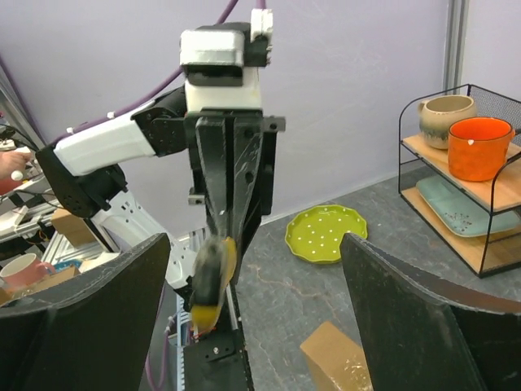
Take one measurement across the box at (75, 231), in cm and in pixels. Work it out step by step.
True size ≈ 13.9 cm
Opposite edges: (54, 211), (88, 243)
Size in the image = √((88 − 54)² + (243 − 211)²) = 47 px
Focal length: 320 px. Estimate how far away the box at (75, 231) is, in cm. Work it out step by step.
Depth = focal length × true size / size in the image = 320 × 13.9 / 47 = 94.6 cm
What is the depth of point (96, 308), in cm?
8.4
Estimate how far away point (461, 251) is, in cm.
63.3
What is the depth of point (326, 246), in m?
0.746
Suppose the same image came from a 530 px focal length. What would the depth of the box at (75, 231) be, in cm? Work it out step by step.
Depth = focal length × true size / size in the image = 530 × 13.9 / 47 = 156.7 cm
